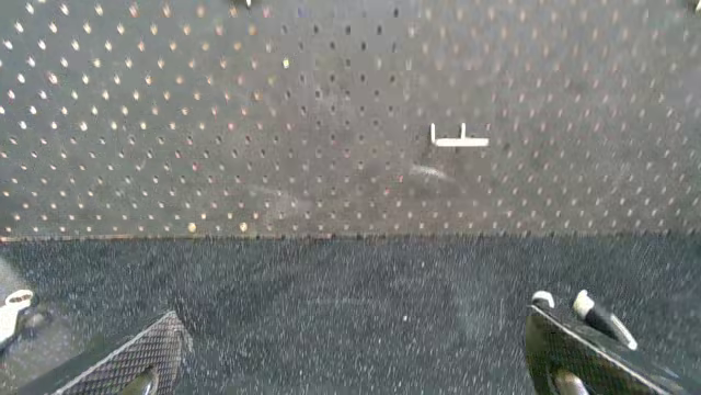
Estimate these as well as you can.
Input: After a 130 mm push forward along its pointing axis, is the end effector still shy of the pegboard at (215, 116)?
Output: yes
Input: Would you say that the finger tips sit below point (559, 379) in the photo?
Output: no
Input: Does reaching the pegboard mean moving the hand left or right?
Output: left
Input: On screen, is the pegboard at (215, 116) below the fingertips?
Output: no
